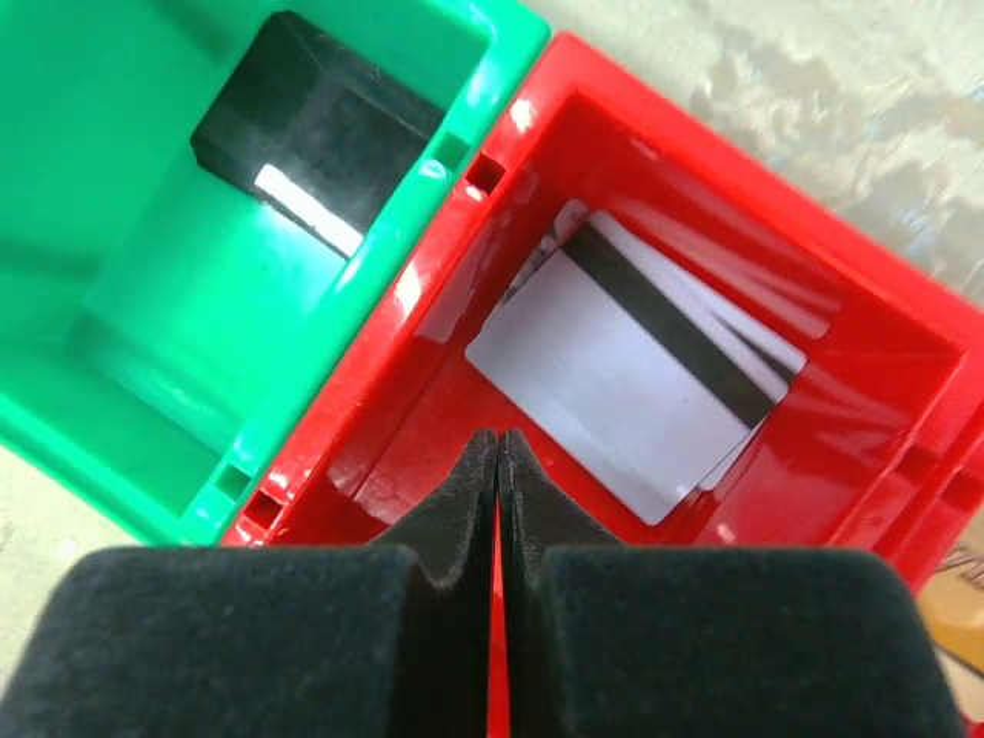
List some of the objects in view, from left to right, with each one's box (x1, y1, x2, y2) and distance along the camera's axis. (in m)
green plastic bin: [0, 0, 549, 544]; 0.216 m
red plastic bin: [224, 35, 984, 589]; 0.134 m

